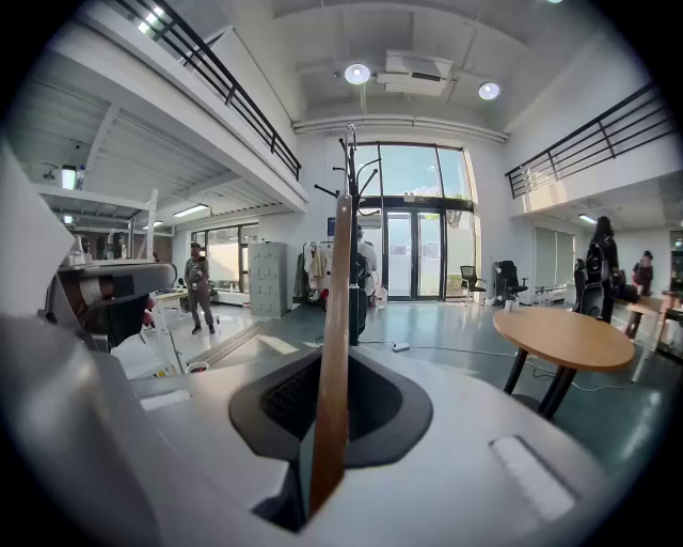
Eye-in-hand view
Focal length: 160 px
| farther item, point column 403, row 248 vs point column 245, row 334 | point column 403, row 248 |
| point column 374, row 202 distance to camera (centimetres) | 351 |
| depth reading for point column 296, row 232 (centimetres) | 360 |
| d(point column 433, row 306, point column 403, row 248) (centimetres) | 143 |
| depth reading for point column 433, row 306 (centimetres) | 315 |
